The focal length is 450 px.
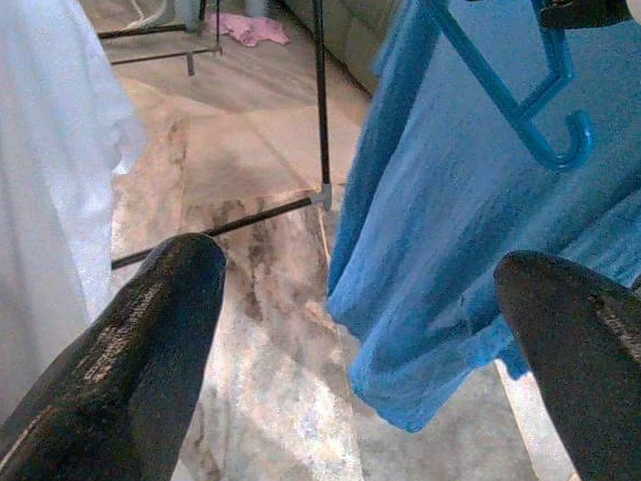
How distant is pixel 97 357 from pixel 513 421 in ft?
2.881

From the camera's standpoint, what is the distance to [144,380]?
0.207 feet

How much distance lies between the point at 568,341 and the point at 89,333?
77mm

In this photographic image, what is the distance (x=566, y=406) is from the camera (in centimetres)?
7.6

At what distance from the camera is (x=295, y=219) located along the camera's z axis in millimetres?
1009

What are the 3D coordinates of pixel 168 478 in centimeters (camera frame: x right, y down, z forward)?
(-2.5, 4.0, 7.6)

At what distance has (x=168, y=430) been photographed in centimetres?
7.2

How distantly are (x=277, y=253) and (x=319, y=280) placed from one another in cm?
10.5

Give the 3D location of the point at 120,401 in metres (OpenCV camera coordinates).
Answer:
(-0.026, 0.021, 0.059)

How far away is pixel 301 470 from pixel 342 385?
0.152m

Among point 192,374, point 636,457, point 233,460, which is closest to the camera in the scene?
point 636,457

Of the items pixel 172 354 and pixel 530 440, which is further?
pixel 530 440

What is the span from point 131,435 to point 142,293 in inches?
0.83

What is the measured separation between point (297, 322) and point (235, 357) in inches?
5.18

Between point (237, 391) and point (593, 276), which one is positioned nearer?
point (593, 276)

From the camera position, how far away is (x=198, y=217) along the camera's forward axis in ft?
3.460

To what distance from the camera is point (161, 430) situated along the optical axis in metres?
0.069

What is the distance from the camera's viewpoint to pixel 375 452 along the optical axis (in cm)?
72.9

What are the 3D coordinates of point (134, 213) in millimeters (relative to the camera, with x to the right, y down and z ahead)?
(-406, -58, 996)

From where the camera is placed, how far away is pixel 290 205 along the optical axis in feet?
3.560

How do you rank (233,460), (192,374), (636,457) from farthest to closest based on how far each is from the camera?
(233,460)
(192,374)
(636,457)

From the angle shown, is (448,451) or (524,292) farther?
(448,451)

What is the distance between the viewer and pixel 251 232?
3.169 feet
